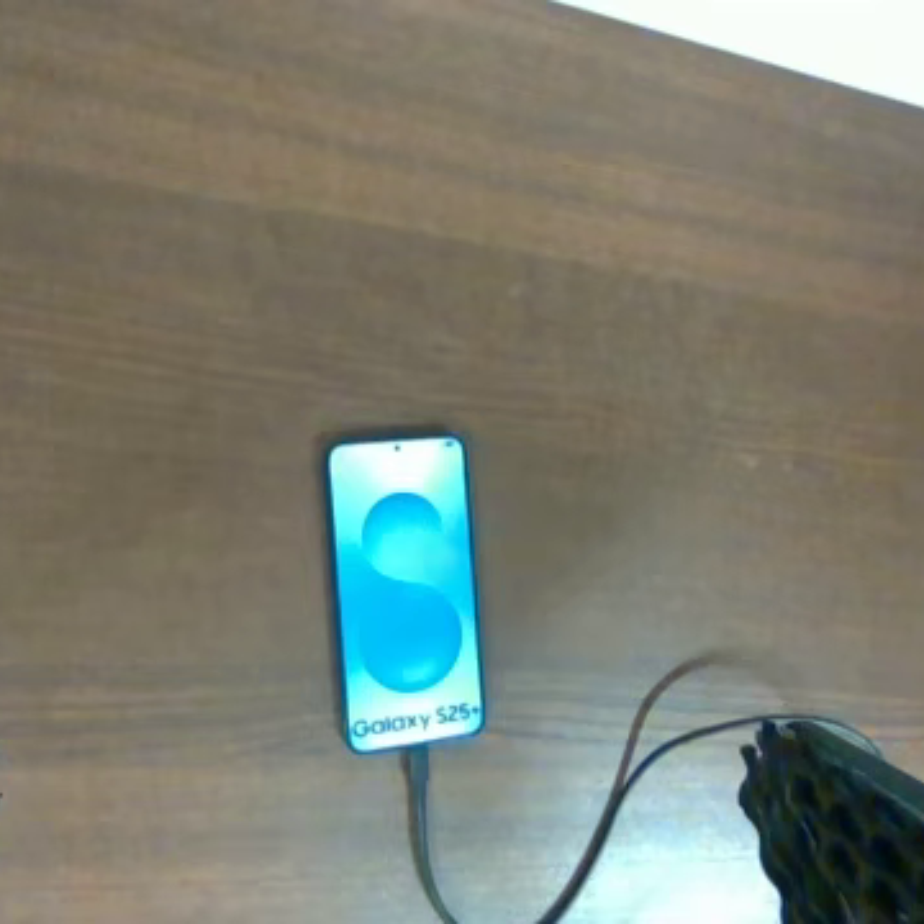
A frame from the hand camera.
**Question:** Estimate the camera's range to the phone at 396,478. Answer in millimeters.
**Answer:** 428 mm

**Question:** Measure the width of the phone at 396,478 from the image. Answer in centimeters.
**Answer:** 7.5 cm

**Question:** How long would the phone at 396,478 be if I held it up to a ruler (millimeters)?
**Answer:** 156 mm

